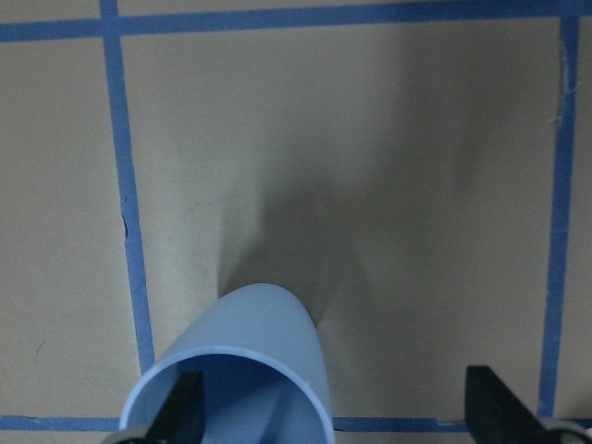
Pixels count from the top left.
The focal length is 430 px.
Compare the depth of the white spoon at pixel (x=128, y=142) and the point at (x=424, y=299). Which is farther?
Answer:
Not found
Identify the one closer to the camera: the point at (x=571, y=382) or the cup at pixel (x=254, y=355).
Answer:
The cup at pixel (x=254, y=355)
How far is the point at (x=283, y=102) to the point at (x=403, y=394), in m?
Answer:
0.171 m
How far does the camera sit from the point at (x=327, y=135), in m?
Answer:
0.211 m
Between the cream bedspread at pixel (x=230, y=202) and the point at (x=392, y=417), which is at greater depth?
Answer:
No cream bedspread in this image
